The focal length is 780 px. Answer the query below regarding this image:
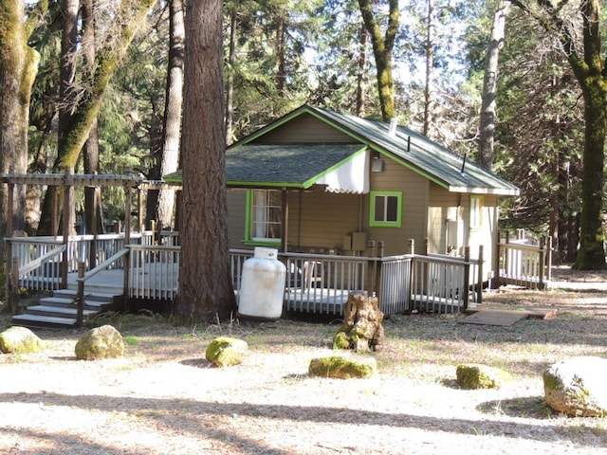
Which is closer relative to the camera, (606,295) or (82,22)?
(606,295)

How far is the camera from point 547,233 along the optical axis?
36.4 meters

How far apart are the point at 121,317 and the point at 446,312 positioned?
6.18 m

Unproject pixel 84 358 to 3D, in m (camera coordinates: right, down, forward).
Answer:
(-2.90, 1.74, 10.38)

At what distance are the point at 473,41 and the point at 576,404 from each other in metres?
38.3

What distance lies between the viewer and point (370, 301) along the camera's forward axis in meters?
10.7

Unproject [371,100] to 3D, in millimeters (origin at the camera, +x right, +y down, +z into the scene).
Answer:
(3323, -6252, 38281)

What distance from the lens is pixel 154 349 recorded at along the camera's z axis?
1112 centimetres

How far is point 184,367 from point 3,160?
10050 millimetres

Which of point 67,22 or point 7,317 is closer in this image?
point 7,317

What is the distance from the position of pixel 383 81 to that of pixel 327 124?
9.75 metres

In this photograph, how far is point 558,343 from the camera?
11344 millimetres

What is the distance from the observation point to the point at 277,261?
13336 millimetres

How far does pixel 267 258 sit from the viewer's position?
518 inches

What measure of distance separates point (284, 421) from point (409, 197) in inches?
429

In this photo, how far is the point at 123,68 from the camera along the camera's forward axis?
84.0ft

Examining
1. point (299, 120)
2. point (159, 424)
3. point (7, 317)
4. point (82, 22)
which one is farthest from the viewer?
point (82, 22)

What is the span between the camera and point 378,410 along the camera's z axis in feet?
24.2

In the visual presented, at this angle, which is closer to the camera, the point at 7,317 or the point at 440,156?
the point at 7,317

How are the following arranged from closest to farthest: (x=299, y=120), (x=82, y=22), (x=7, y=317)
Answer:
(x=7, y=317), (x=299, y=120), (x=82, y=22)

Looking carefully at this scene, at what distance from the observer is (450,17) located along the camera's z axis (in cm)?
3981

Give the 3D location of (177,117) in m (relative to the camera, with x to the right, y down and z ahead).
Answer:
(-3.54, -3.11, 22.00)

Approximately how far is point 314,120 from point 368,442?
13444mm
